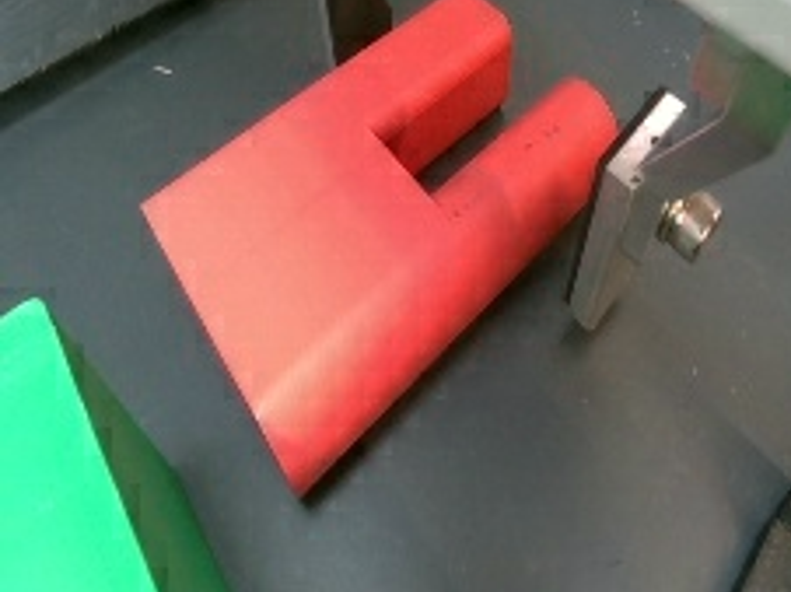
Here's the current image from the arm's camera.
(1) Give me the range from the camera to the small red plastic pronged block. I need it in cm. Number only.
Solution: 11.2
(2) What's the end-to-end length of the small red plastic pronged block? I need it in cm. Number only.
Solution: 9.9
